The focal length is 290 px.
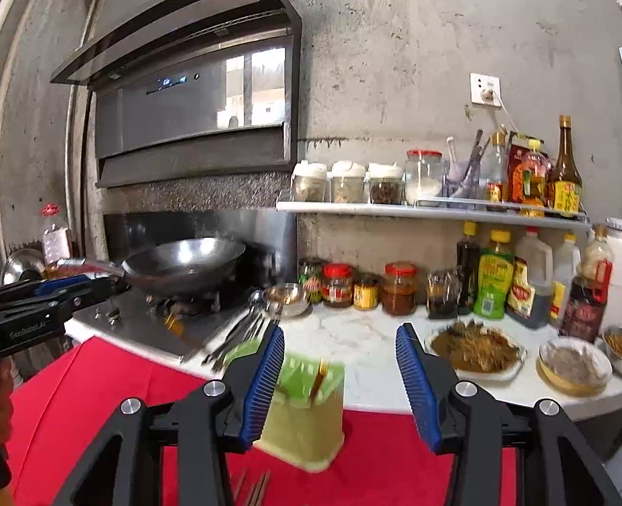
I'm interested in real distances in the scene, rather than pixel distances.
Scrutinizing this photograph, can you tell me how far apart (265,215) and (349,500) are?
29.49 inches

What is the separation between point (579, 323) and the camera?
1.481ft

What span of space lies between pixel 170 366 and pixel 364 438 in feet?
1.319

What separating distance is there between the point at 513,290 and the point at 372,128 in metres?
0.582

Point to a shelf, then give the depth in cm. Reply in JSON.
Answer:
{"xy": [430, 209], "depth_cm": 60.6}

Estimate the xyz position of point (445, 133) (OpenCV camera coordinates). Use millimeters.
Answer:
(345, -316, 663)

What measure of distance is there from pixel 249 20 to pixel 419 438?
98.3cm

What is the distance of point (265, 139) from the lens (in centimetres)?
77.0

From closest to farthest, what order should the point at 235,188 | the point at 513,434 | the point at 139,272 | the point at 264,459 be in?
1. the point at 513,434
2. the point at 264,459
3. the point at 139,272
4. the point at 235,188

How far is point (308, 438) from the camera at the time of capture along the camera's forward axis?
29.6 centimetres

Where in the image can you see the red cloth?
[96, 390]

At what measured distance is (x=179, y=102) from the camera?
30.82 inches

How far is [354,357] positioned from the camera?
576mm

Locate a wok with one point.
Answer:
(182, 266)

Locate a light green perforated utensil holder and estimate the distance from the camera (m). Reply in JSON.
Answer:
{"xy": [308, 409], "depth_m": 0.280}

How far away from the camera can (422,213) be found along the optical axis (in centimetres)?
61.2

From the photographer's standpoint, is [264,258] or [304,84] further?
[264,258]

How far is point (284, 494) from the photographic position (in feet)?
0.886

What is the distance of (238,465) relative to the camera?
312mm

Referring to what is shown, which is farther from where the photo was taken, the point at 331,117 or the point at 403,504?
the point at 331,117

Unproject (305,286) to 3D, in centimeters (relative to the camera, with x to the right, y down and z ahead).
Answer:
(-1.6, 9.3, 80.4)
